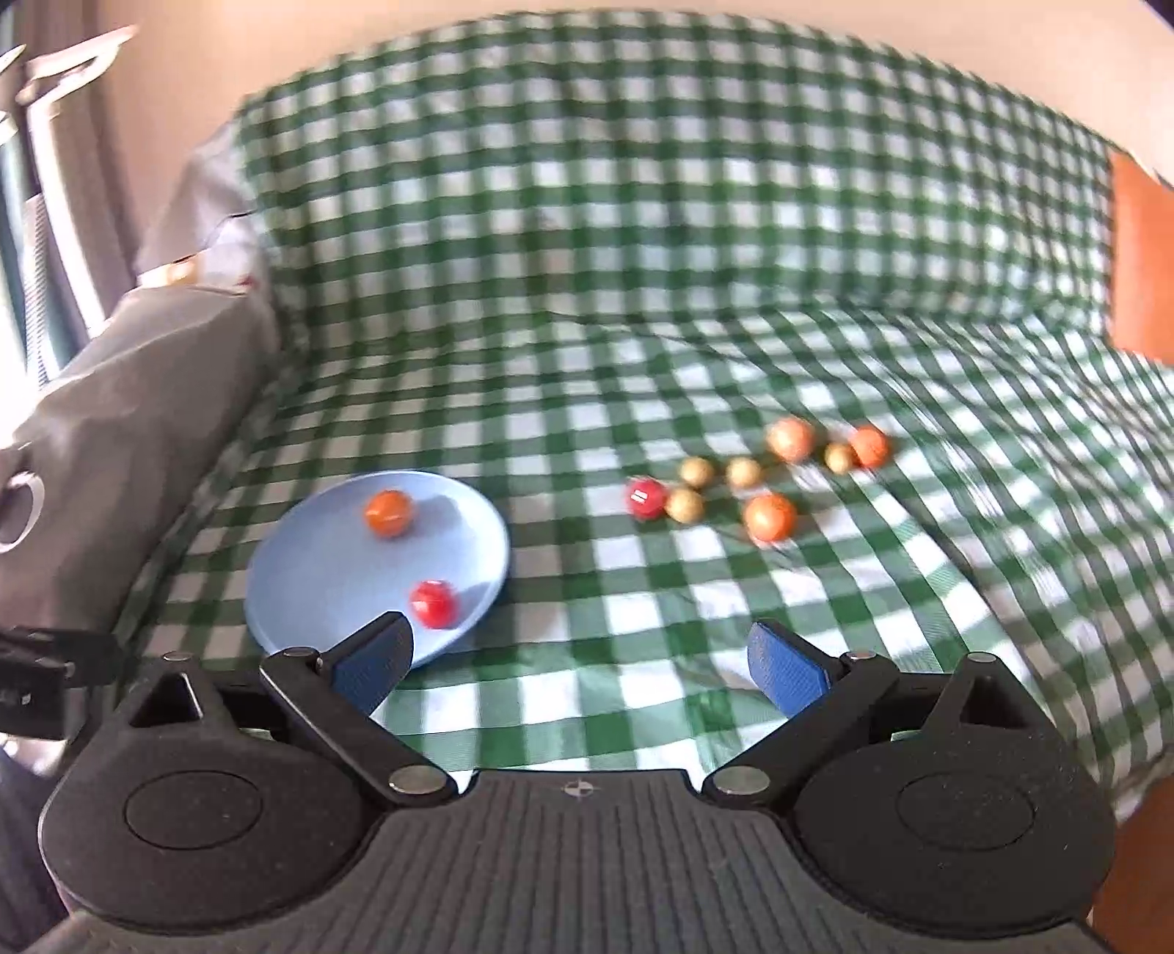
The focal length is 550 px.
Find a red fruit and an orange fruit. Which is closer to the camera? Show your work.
Red fruit: pixel (434, 604), depth ~ 34.2 cm
Orange fruit: pixel (387, 512), depth ~ 40.4 cm
Comparison: 34.2 < 40.4
Answer: red fruit
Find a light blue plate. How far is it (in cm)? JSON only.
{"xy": [309, 580], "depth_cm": 37.6}
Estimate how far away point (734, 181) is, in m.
0.600
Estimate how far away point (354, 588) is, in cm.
37.7
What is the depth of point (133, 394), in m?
0.366
